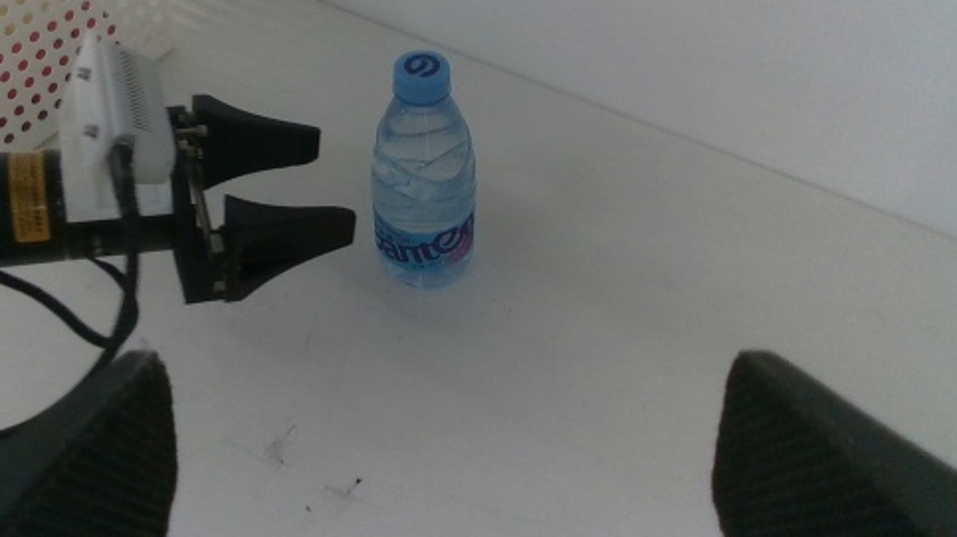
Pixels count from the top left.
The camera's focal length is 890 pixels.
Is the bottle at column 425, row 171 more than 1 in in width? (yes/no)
yes
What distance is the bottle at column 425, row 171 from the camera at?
0.512 m
